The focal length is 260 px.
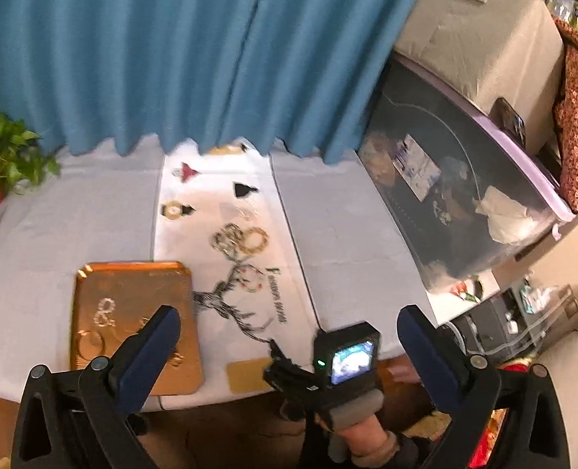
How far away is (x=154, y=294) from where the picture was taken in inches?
17.31

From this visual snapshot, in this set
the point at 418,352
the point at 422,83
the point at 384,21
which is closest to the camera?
the point at 418,352

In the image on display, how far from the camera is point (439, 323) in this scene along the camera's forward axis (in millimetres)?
589

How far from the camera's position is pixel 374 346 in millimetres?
283

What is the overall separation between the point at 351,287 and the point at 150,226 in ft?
1.573

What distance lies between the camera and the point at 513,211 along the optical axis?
0.381 m

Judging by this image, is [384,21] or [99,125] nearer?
[384,21]

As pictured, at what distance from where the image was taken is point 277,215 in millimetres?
649

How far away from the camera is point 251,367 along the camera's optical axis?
41.6 centimetres

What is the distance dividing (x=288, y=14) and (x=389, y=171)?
53.6 centimetres

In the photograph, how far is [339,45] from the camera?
1.698ft

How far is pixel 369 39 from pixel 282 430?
4.165ft

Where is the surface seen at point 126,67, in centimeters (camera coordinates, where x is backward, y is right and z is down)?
(-42.0, -37.6, -38.4)

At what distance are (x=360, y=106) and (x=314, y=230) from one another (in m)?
0.378

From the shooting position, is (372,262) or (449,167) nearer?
(449,167)

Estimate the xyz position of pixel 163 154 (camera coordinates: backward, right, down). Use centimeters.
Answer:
(-66.4, -36.5, -23.1)

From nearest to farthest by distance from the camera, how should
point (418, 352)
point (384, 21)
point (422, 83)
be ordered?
point (418, 352) → point (384, 21) → point (422, 83)

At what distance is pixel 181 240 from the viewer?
52.7 cm

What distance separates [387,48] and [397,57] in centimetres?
9.2

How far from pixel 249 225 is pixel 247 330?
0.826 ft

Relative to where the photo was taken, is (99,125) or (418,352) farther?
(99,125)

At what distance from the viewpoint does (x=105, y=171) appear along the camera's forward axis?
56.7 cm

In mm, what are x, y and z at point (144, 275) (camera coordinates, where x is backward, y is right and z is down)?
(-455, -286, 81)
